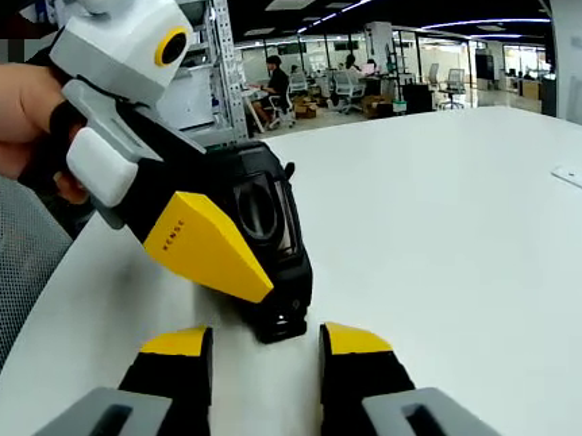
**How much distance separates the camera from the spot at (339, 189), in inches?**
11.5 in

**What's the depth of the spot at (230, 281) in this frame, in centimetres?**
9.9 cm

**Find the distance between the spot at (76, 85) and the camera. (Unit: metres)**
0.098 m

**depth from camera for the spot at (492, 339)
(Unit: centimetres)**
10.7 cm

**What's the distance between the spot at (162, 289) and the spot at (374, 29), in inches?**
243.8 in

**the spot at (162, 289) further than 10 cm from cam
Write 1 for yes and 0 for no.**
1

